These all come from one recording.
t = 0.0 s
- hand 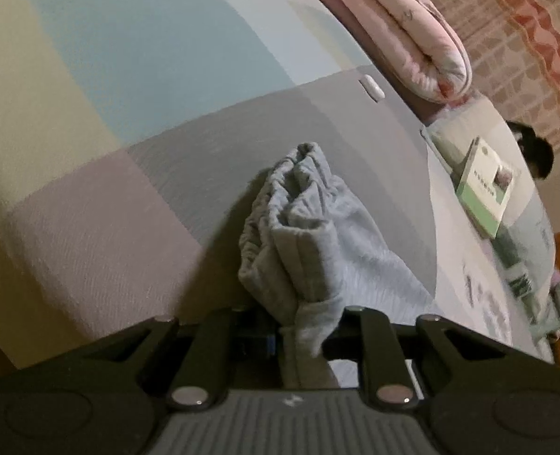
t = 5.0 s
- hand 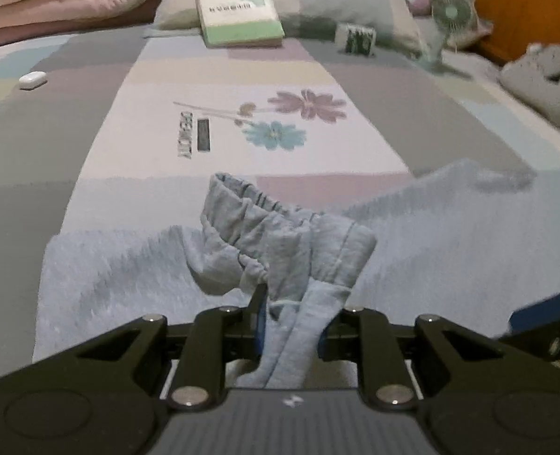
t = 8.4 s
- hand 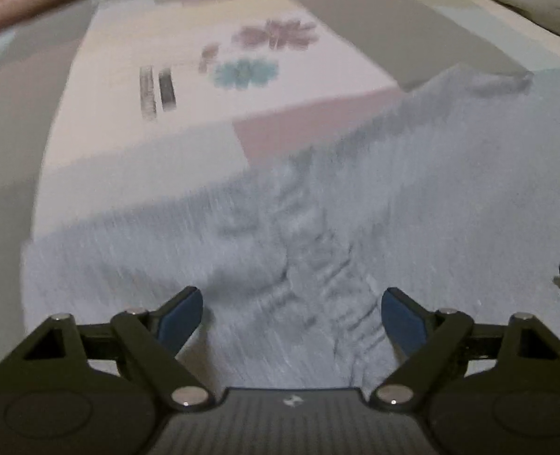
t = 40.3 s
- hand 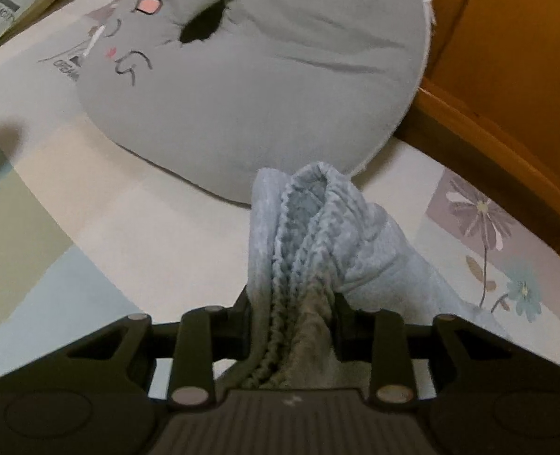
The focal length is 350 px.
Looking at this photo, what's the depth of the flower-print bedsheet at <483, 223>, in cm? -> 31.1
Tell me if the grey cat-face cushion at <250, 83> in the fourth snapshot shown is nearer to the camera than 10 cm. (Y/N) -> N.
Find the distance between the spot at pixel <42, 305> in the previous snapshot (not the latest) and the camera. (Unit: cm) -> 17.5
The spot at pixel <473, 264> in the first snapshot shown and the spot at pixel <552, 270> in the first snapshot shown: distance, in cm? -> 65.9
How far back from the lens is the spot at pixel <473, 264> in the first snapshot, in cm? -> 54.4
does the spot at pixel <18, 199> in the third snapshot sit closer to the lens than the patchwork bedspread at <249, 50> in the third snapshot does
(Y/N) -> Y.
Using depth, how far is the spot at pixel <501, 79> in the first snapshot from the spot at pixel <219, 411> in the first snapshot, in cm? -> 273.8
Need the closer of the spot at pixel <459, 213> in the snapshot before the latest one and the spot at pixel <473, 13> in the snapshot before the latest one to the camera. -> spot at pixel <459, 213> in the snapshot before the latest one
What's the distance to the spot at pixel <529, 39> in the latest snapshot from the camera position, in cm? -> 23.5
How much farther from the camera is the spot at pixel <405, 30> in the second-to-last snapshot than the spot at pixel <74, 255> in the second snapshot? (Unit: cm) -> 21.2
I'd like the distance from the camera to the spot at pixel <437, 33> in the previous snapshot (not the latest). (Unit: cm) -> 41.4
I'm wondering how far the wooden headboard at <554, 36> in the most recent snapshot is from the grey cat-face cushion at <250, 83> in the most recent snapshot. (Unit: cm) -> 29.7
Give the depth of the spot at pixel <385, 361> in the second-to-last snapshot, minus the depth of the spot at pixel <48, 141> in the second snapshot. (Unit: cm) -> -18.8
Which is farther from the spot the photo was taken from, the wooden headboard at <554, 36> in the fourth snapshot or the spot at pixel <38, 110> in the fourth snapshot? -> spot at pixel <38, 110> in the fourth snapshot
